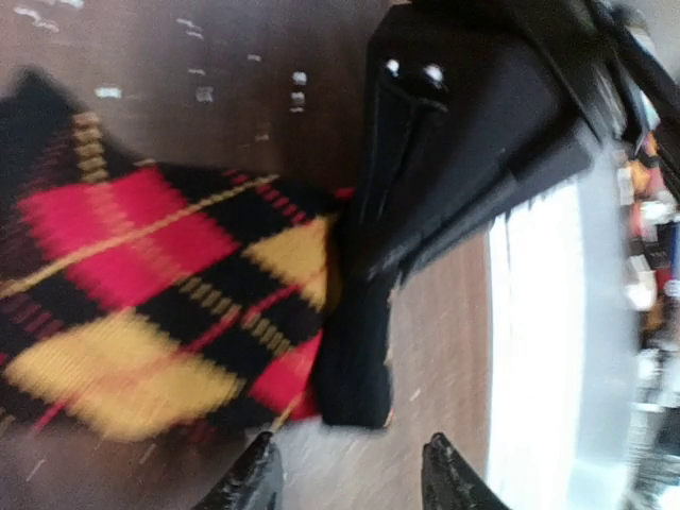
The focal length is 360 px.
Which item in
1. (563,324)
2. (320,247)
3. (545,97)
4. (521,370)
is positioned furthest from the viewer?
(563,324)

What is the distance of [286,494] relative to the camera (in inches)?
4.28

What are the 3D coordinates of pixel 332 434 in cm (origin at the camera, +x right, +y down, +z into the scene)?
(-0.6, 6.1, 12.0)

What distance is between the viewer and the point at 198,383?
3.45 inches

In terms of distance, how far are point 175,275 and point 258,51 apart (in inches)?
3.28

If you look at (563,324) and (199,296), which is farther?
(563,324)

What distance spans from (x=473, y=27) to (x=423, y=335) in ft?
0.38

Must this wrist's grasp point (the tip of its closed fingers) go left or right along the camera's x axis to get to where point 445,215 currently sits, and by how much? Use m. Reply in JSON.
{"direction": "right", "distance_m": 0.025}

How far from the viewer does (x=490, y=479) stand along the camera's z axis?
17.6 centimetres

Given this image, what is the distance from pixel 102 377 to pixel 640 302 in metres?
0.51

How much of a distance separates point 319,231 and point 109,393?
7.8cm

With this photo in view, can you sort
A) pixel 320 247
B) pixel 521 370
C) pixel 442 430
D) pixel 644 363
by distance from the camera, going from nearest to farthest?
pixel 320 247, pixel 442 430, pixel 521 370, pixel 644 363

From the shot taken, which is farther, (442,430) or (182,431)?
(442,430)

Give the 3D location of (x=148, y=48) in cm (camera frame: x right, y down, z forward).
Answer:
(-6.4, -7.0, 8.8)

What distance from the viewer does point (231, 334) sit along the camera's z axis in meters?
0.09

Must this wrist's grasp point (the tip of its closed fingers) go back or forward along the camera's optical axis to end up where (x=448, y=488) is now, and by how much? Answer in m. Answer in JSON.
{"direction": "back", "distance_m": 0.024}

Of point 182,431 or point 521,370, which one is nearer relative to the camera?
point 182,431

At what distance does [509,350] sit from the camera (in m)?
0.18

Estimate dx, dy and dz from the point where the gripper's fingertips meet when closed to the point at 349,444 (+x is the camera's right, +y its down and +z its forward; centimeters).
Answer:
(-0.1, 1.5, 3.1)

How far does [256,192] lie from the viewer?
0.337ft

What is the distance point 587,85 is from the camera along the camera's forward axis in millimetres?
68

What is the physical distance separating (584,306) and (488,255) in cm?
14.4

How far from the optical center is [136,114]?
87 mm

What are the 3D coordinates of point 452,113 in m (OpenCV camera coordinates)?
(0.023, -0.034, 0.073)

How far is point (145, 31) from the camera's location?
87 millimetres

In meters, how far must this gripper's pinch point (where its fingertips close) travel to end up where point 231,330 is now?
0.05

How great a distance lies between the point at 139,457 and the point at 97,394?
25 mm
